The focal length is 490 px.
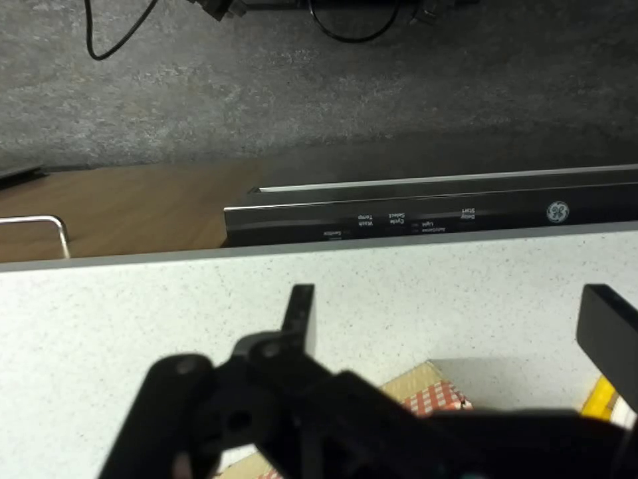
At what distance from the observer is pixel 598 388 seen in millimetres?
418

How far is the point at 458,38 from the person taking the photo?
1.09 m

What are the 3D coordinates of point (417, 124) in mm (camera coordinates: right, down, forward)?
(234, -274, 1151)

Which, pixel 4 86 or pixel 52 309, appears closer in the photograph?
pixel 52 309

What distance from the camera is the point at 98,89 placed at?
3.895 ft

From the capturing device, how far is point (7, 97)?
3.972ft

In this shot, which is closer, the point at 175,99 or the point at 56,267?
the point at 56,267

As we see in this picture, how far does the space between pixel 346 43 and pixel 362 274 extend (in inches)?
33.43

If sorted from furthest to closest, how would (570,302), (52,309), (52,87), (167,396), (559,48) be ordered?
(52,87), (559,48), (52,309), (570,302), (167,396)

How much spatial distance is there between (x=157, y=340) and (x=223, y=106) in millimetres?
842

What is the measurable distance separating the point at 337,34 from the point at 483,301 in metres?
0.88

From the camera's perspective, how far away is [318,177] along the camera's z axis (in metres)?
0.58

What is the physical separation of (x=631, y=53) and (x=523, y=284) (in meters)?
0.98

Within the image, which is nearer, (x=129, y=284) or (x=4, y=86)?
(x=129, y=284)

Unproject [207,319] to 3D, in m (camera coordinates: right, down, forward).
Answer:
(-0.096, 0.069, 0.428)

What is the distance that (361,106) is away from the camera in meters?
1.15

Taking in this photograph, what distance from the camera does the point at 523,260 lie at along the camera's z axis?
39.2 cm

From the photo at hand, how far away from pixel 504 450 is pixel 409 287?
1.068ft

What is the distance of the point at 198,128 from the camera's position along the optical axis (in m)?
1.19

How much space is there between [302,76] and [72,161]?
0.61 meters

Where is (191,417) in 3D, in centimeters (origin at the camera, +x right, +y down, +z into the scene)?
(-2.4, 3.4, 9.4)

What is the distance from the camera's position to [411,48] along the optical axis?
1101 mm

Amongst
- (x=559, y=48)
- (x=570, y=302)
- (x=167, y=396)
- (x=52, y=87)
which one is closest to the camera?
(x=167, y=396)
